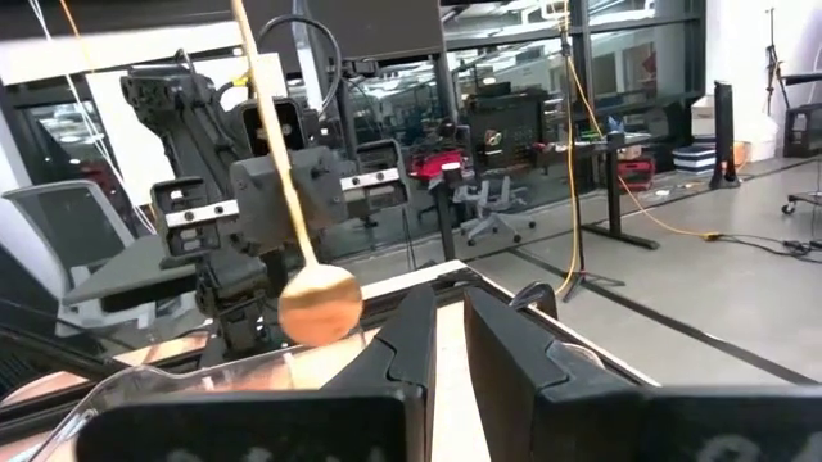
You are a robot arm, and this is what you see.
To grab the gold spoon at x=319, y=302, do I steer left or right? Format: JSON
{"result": "left"}
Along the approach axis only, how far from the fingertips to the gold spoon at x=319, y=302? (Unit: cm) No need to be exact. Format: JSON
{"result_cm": 12}
